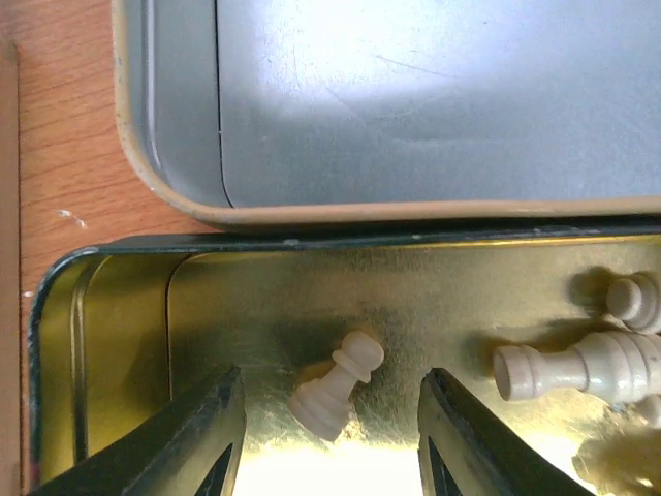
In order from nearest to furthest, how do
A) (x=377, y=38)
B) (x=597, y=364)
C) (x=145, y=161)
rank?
(x=145, y=161) < (x=597, y=364) < (x=377, y=38)

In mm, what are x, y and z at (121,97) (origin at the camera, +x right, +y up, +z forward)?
(-34, 24, 65)

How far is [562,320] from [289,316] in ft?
0.251

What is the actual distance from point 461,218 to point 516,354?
0.189 ft

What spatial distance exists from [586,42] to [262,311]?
0.398 feet

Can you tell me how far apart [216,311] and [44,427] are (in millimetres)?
53

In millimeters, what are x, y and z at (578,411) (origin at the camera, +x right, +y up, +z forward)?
(69, -46, 111)

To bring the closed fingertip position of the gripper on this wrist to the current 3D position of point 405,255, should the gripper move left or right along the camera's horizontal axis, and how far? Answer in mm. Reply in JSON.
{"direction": "right", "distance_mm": 20}

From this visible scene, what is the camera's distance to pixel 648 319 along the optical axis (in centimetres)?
9.5

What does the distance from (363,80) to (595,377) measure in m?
0.099

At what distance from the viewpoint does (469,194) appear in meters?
0.115

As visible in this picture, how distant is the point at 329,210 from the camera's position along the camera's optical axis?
2.47 inches

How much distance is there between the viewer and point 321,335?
0.115 m

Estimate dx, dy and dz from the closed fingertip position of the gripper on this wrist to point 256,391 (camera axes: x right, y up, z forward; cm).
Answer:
(-2.3, -0.9, 2.1)

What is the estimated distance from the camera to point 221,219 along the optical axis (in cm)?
6.4

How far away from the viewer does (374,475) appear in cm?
11.4

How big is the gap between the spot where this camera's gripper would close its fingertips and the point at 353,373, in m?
0.012

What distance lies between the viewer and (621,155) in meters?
0.113

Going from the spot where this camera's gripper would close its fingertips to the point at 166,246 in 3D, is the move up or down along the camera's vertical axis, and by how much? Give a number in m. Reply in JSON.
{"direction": "up", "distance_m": 0.033}

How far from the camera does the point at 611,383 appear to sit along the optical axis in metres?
0.096

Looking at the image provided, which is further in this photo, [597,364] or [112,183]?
[112,183]

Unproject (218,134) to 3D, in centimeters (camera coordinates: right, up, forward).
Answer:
(-3.3, 3.3, 11.9)

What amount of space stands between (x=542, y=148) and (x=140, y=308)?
0.118m

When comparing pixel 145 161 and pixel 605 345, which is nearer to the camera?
pixel 145 161

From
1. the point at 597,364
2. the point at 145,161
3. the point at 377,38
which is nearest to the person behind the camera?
the point at 145,161

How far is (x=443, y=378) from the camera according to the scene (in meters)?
0.083
